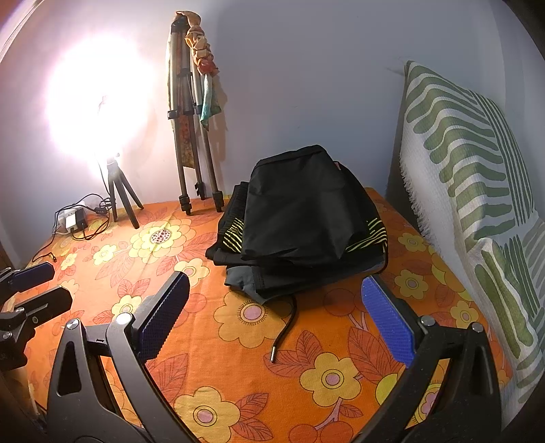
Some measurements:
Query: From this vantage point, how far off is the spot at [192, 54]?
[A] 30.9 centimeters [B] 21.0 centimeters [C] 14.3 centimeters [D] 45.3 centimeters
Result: A
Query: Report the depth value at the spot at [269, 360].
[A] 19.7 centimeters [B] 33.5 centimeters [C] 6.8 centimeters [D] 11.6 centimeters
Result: A
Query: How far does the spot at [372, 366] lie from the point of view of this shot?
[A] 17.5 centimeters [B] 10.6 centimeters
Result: A
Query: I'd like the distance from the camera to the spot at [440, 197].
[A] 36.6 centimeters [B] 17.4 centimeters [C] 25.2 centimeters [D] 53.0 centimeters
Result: A
